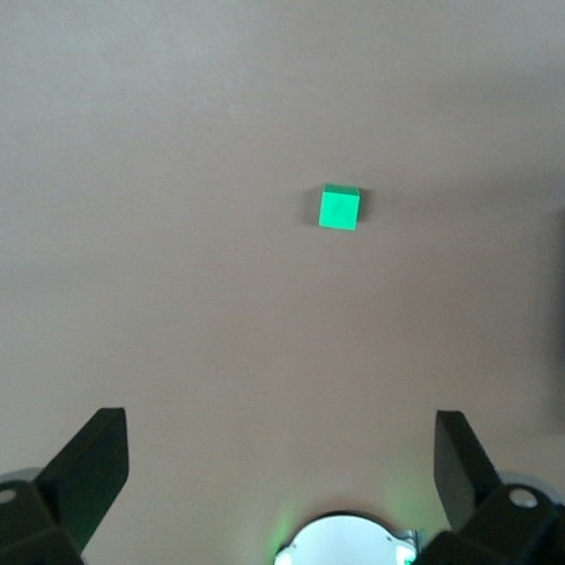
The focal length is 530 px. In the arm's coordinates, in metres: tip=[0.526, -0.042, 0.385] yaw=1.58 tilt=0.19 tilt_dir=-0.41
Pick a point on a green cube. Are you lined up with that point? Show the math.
Green cube: pixel (339, 206)
Where the gripper would land: (332, 213)
Gap right in the image ≈ 0.007 m
Gap up in the image ≈ 0.007 m
Image right, in the arm's axes = (cos(yaw), sin(yaw)) = (cos(1.58), sin(1.58)) = (-0.009, 1.000)
Image up, in the arm's axes = (-sin(yaw), cos(yaw)) = (-1.000, -0.009)
Move = gap right × image right + gap up × image up = 0.007 × (-0.009, 1.000) + 0.007 × (-1.000, -0.009) = (-0.007, 0.007) m
New position = tip + move = (0.526, -0.042) + (-0.007, 0.007) = (0.519, -0.035) m
Distance to move = √((-0.007)² + 0.007²) = 0.010 m
Lined up (within 0.02 m)? 0.010 < 0.02, so yes
